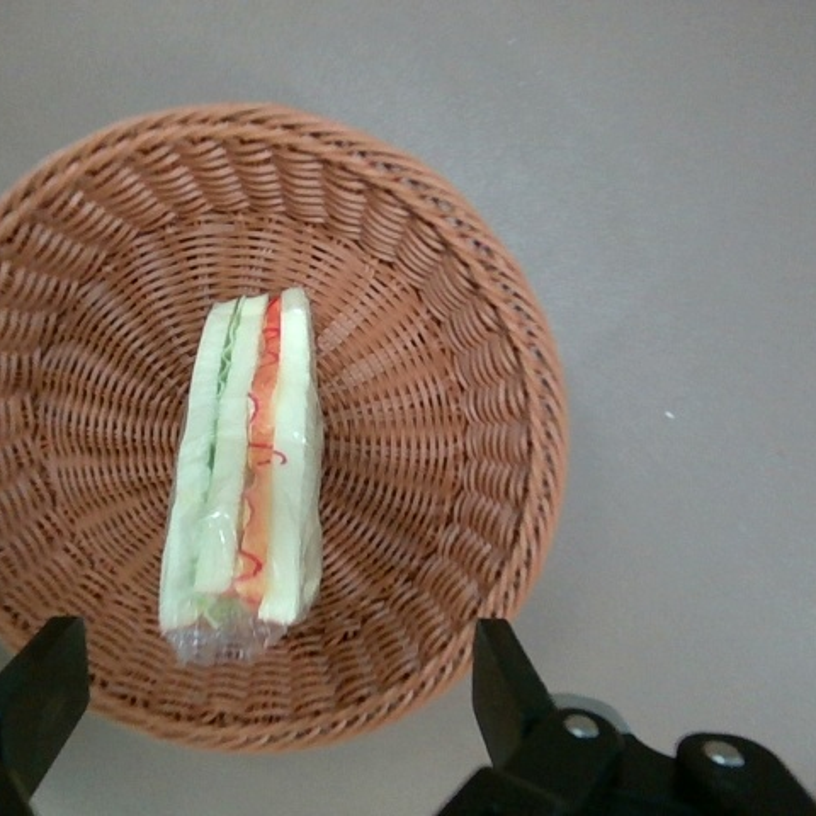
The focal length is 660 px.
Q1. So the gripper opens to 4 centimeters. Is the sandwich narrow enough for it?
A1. nope

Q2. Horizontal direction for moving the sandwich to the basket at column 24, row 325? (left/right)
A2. left

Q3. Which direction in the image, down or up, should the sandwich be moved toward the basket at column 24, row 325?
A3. up

